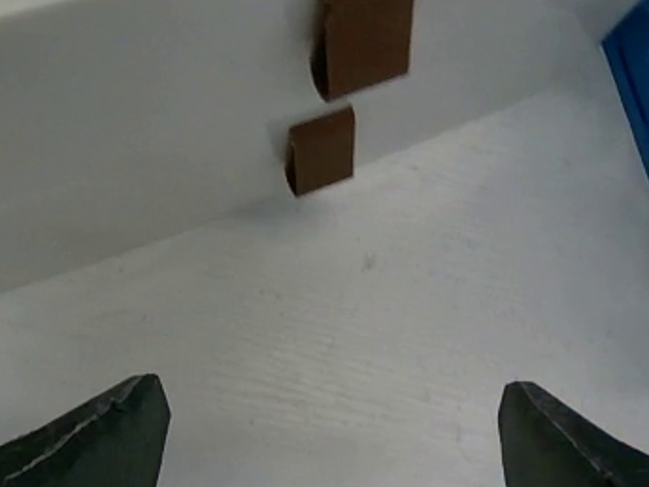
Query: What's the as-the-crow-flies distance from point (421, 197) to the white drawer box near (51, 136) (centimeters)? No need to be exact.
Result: I get 16 cm.
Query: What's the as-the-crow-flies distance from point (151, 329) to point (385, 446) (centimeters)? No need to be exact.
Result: I get 9 cm.
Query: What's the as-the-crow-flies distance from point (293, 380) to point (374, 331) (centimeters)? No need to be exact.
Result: I get 3 cm.
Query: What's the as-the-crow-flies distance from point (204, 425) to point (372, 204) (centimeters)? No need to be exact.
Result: I get 10 cm.
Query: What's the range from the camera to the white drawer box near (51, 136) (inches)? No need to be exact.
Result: Maybe 7 in.
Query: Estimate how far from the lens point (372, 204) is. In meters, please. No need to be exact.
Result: Close to 0.28 m.
